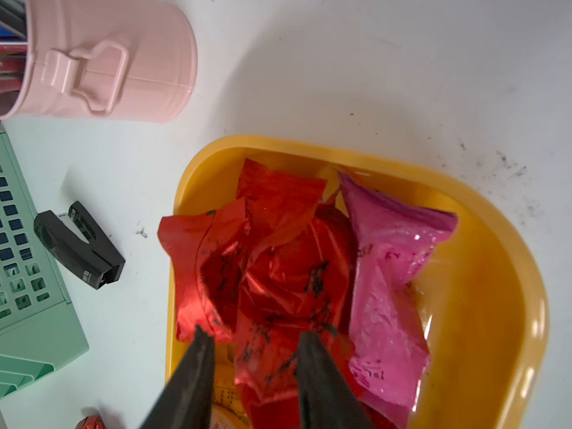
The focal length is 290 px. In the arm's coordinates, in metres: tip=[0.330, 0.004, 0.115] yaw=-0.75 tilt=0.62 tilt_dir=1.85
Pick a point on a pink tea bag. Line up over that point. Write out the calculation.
Pink tea bag: pixel (400, 231)
Spot straight below the gripper: (310, 279)
Gap right in the image ~ 0.036 m
Gap up in the image ~ 0.026 m
Image right, in the arm's axes = (cos(yaw), sin(yaw)) = (cos(-0.75), sin(-0.75)) = (0.732, -0.682)
Image up, in the arm's axes = (-sin(yaw), cos(yaw)) = (0.682, 0.732)
Move = gap right * image right + gap up * image up = 0.036 * (0.732, -0.682) + 0.026 * (0.682, 0.732) = (0.044, -0.006) m
New position = tip + move = (0.330, 0.004) + (0.044, -0.006) = (0.374, -0.002) m
Distance to move = sqrt(0.044**2 + (-0.006)**2) = 0.044 m
Lined up already (within 0.02 m)? 0.044 >= 0.02, so no
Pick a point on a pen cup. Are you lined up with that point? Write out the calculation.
Pen cup: pixel (109, 40)
Spot straight below the gripper: (310, 279)
Gap right in the image ~ -0.114 m
Gap up in the image ~ 0.112 m
Image right, in the arm's axes = (cos(yaw), sin(yaw)) = (cos(-0.75), sin(-0.75)) = (0.732, -0.682)
Image up, in the arm's axes = (-sin(yaw), cos(yaw)) = (0.682, 0.732)
Move = gap right * image right + gap up * image up = -0.114 * (0.732, -0.682) + 0.112 * (0.682, 0.732) = (-0.007, 0.160) m
New position = tip + move = (0.330, 0.004) + (-0.007, 0.160) = (0.323, 0.164) m
Distance to move = sqrt((-0.007)**2 + 0.160**2) = 0.160 m
Lined up (within 0.02 m)? 0.160 >= 0.02, so no
